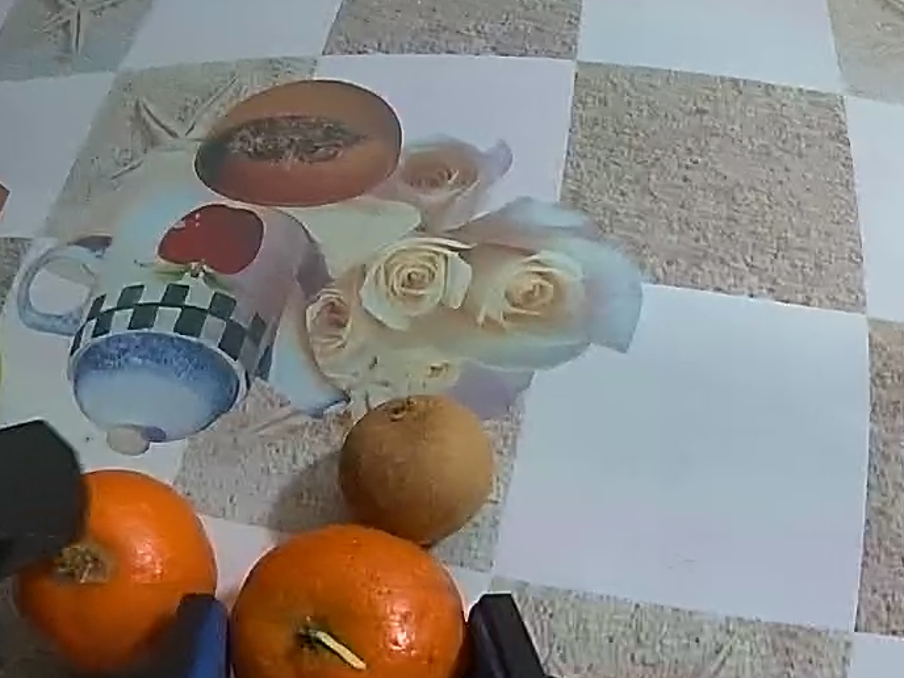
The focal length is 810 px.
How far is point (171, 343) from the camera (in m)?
0.176
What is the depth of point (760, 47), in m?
0.163
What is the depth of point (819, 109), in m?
0.153
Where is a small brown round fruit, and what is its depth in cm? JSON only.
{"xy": [419, 464], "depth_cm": 12.8}
